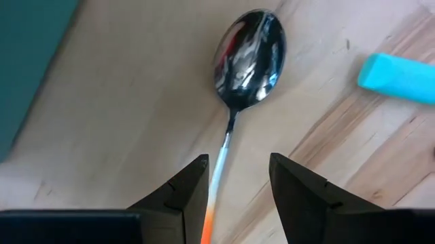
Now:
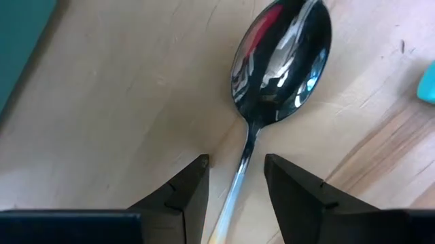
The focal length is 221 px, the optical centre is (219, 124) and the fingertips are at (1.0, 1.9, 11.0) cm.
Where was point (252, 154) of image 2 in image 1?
[233, 132]
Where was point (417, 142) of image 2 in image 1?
[362, 119]
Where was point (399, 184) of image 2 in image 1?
[349, 154]
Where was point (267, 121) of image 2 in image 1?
[243, 106]
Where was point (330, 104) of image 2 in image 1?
[293, 91]
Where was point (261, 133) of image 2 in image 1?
[239, 116]
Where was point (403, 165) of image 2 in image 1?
[352, 138]
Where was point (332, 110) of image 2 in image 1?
[295, 96]
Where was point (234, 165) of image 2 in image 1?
[219, 141]
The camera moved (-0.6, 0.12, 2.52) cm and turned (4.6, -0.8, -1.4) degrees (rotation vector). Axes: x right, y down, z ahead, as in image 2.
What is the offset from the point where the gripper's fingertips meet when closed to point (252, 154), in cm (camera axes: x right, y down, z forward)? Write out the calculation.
Match in image 1: (233, 132)
Lens distortion: small
Corrected for the turn = (233, 132) rotated by (-4.6, 0.8, 1.4) degrees = (236, 150)
Disparity in x = 236 − 252 = -16 px
Pixels from centre = 236 − 219 = 17 px
Depth = (focal length × move right − pixels from centre × move ahead) ÷ disparity = (221 × (-0.6) − 17 × 2.52) ÷ (-16) = (-132.6 − 42.84) ÷ (-16) = -175.44 ÷ (-16) = 11.0 cm
Right of the camera = (x − centre x) × depth ÷ focal length = (252 − 219) × 11.0 ÷ 221 = 1.6 cm
Down from the camera = (y − centre y) × depth ÷ focal length = (154 − 124) × 11.0 ÷ 221 = 1.5 cm
Offset = (right, down, depth) − fingertips = (1.6, 1.5, 11.0) − (1.0, 1.9, 11.0) = (0.6, -0.4, 0.0) cm
Between the fingers? yes
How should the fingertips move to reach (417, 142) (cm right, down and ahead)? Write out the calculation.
Match in image 1: (362, 119)
Lens distortion: small
Corrected for the turn = (362, 119) rotated by (-4.6, 0.8, 1.4) degrees = (367, 140)
Disparity in x = 367 − 417 = -50 px
Pixels from centre = 367 − 219 = 148 px
Depth = (focal length × move right − pixels from centre × move ahead) ÷ disparity = (221 × (-0.6) − 148 × 2.52) ÷ (-50) = (-132.6 − 372.96) ÷ (-50) = -505.56 ÷ (-50) = 10.1 cm
Right of the camera ≈ 9.2 cm
Down from the camera ≈ 0.9 cm
Offset = (right, down, depth) − fingertips = (9.2, 0.9, 10.1) − (1.0, 1.9, 11.0) = (8.2, -1.0, -0.9) cm
Between the fingers? no
